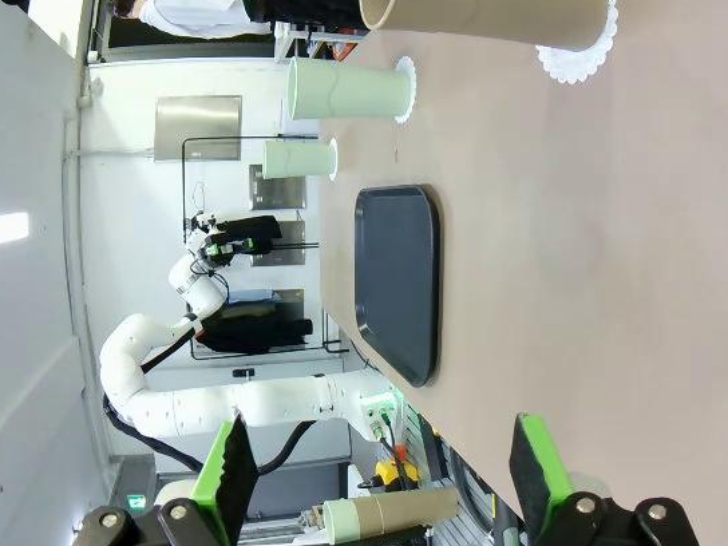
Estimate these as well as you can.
<question>What is the depth value of the surface at (319, 487), in feet? Digits only.</question>
<answer>16.9</answer>
<question>How much further away from here is the surface at (166, 257) than the surface at (708, 374), in feet? Digits only.</question>
<answer>13.1</answer>
<question>the surface at (560, 189) further from lens than the surface at (74, 8)
Write 1 for yes and 0 for no.</question>
<answer>0</answer>
<question>Along the viewing direction, how far away is the surface at (193, 212), in feet? Digits only.</question>
<answer>13.9</answer>
<question>What's the spatial distance between the surface at (166, 257) and the surface at (319, 487), in feet? Digits only.</question>
<answer>10.0</answer>
<question>How far into the scene is the surface at (157, 315), counting from the camera, in feet? Digits only.</question>
<answer>14.0</answer>
<question>How far is the surface at (560, 189) from the surface at (193, 212), in feet? Digits only.</question>
<answer>14.0</answer>
